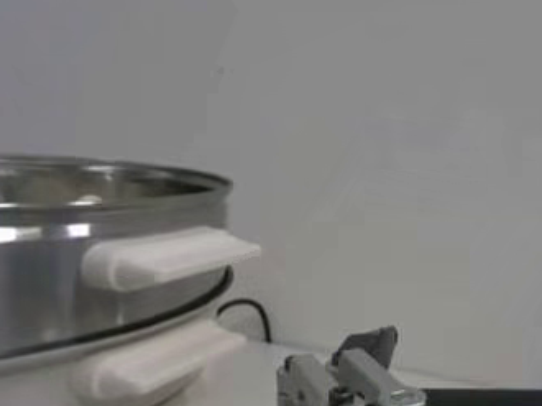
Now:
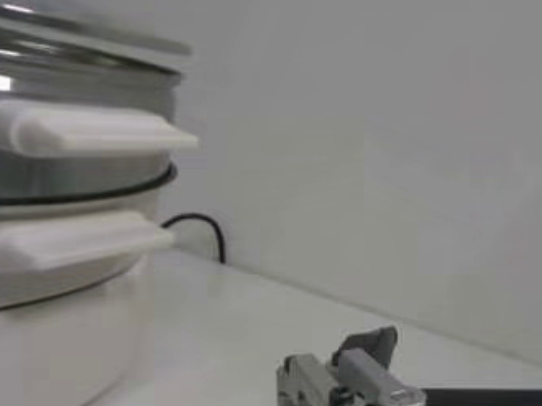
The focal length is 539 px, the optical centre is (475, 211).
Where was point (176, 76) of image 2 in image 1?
[226, 186]
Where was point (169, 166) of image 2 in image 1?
[227, 270]
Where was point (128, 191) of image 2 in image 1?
[199, 303]
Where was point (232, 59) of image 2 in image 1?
[258, 148]
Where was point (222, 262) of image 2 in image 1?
[269, 340]
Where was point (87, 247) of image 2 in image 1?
[176, 364]
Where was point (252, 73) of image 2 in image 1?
[278, 158]
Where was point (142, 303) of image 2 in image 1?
[214, 401]
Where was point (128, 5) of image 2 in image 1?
[156, 110]
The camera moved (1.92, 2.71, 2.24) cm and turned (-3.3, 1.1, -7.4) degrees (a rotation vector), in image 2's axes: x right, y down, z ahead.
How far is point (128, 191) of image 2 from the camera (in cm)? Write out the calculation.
Same point in image 1: (199, 303)
Lens distortion: small
Corrected for the turn = (199, 303) rotated by (3.3, -1.1, 7.4) degrees = (180, 235)
Disparity in x = 180 - 128 = 52 px
Pixels from centre = 180 - 475 = -295 px
Depth = (focal length × move right - pixels from centre × move ahead) / disparity = (539 × 1.92 - (-295) × 2.24) / 52 = (1034.88 - (-660.8)) / 52 = 1695.68 / 52 = 32.6 cm
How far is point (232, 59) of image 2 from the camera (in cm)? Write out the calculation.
Same point in image 1: (258, 148)
Lens distortion: small
Corrected for the turn = (258, 148) rotated by (3.3, -1.1, 7.4) degrees = (256, 87)
Disparity in y = 87 - 59 = 28 px
Pixels from centre = 87 - 211 = -124 px
Depth = (focal length × move down - pixels from centre × move ahead) / disparity = (539 × 2.71 - (-124) × 2.24) / 28 = (1460.69 - (-277.76)) / 28 = 1738.45 / 28 = 62.1 cm
